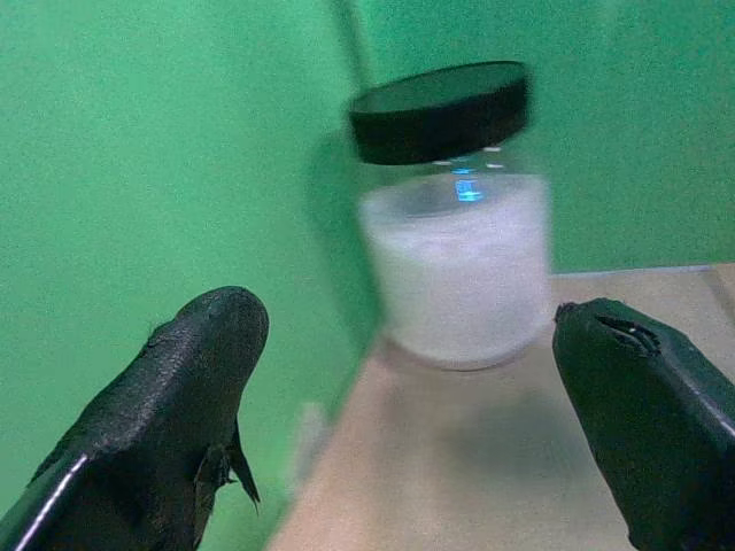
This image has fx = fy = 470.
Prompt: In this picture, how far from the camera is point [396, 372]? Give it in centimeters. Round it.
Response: 31cm

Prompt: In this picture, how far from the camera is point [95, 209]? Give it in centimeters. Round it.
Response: 16cm

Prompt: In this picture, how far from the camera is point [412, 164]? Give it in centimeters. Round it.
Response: 24cm

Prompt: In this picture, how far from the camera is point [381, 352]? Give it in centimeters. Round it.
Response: 33cm

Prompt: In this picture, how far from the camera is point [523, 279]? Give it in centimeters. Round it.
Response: 28cm

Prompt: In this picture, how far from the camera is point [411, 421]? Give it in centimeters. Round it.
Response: 28cm

